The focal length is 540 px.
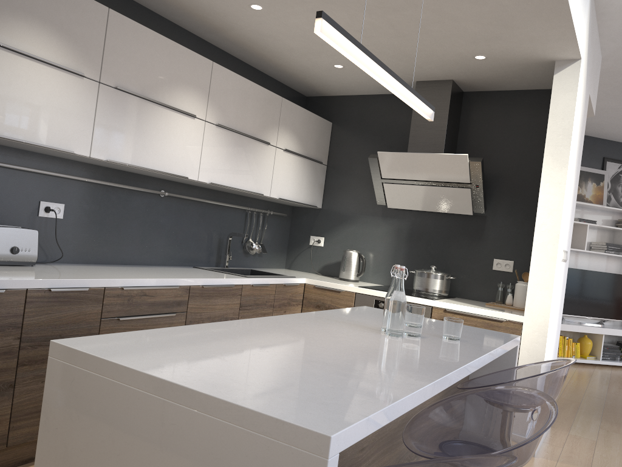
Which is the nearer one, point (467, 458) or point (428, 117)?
point (467, 458)

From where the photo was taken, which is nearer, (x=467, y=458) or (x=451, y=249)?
(x=467, y=458)

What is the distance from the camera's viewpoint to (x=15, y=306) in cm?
228

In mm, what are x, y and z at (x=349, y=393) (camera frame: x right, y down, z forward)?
(85, 355, 1193)

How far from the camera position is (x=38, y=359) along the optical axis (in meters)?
2.40

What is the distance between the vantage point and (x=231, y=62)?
417cm

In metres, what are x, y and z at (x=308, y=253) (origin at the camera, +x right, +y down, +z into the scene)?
(-0.02, 0.18, 4.99)

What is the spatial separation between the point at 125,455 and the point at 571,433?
3.70m

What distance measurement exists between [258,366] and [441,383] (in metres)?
0.51

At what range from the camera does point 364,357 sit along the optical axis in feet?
5.24

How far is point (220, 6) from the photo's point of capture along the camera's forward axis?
3.27m

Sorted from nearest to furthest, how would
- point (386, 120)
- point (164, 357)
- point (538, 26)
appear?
point (164, 357), point (538, 26), point (386, 120)

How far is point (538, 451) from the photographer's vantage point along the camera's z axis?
346cm

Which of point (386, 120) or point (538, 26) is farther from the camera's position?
point (386, 120)

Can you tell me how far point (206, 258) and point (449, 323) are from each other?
245 cm

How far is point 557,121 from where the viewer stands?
342cm

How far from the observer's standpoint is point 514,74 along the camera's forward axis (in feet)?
12.5

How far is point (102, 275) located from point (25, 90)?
3.15 ft

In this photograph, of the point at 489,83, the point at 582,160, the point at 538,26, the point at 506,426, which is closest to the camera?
the point at 506,426

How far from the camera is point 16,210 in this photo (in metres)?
2.85

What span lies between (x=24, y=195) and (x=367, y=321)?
6.40 ft

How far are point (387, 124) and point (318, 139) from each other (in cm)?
61

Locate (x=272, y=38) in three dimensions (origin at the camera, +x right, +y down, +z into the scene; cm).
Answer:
(-26, -134, 369)
